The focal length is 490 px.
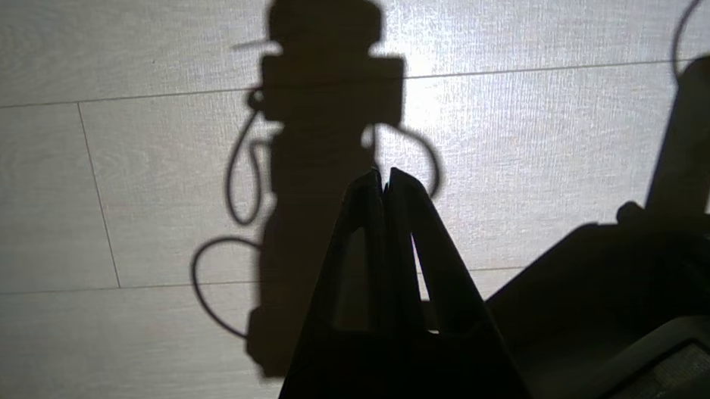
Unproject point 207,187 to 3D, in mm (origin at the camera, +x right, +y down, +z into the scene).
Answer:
(-147, -12, 486)

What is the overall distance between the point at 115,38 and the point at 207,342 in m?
0.33

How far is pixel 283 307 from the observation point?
529 mm

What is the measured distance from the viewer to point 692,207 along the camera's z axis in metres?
0.49

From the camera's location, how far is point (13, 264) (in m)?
0.51

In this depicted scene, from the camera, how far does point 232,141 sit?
0.47 metres

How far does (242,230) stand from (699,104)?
450 millimetres

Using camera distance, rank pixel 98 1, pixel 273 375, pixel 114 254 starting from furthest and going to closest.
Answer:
1. pixel 273 375
2. pixel 114 254
3. pixel 98 1

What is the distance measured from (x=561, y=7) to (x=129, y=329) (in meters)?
0.54

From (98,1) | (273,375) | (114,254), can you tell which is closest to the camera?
(98,1)

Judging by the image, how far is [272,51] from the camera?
44.6cm

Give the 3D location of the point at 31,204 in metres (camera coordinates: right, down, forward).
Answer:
(-0.331, 0.004, 0.492)

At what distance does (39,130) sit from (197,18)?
0.19 m

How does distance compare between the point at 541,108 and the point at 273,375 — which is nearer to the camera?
the point at 541,108

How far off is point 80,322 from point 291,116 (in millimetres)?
334

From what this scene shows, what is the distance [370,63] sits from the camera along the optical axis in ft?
1.48

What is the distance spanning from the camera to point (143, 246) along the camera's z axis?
1.659 ft

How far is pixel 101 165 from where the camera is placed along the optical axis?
479mm

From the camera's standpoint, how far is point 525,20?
439 millimetres

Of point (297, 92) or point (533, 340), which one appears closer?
point (297, 92)

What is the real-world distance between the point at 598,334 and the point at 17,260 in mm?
616

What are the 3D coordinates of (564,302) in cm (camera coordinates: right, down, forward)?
(22.1, 10.9, 52.6)

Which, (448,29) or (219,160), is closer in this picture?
(448,29)
